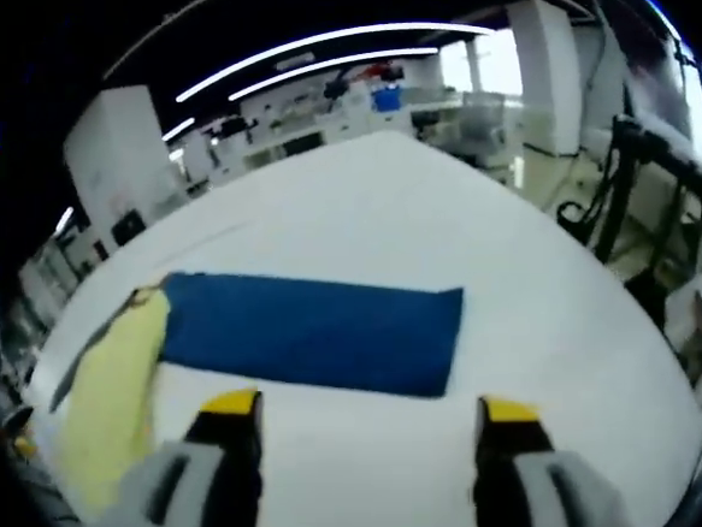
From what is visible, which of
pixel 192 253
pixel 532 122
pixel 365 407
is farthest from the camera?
pixel 532 122

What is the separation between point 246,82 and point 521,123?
5785 millimetres

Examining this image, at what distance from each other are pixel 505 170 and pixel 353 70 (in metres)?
4.821

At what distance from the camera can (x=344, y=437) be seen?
124mm

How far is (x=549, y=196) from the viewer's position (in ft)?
5.710

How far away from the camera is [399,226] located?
0.962ft

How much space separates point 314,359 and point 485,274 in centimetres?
15.5

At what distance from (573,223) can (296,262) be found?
54.41 inches

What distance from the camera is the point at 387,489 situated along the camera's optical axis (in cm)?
9.2

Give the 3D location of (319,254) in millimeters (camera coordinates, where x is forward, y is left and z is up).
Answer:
(290, 36, 10)

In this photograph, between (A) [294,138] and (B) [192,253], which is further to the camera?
(A) [294,138]

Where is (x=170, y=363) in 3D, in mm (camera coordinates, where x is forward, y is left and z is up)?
(209, 200, -105)

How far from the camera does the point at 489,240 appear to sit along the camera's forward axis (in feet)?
0.749

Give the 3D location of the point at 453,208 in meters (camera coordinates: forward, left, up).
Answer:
(0.295, -0.128, 0.070)

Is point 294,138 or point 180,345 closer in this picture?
point 180,345

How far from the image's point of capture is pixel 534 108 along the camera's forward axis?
2.141m

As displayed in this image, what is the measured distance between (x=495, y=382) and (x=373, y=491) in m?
0.096

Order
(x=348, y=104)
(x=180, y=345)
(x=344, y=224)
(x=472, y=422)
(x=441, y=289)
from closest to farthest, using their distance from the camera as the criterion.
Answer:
1. (x=472, y=422)
2. (x=441, y=289)
3. (x=180, y=345)
4. (x=344, y=224)
5. (x=348, y=104)

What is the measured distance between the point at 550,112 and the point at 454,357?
12.717 ft

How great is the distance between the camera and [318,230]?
340mm

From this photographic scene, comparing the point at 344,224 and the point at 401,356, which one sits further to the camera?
the point at 344,224

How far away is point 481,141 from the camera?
1762 millimetres

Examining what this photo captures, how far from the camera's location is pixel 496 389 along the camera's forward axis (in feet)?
0.389
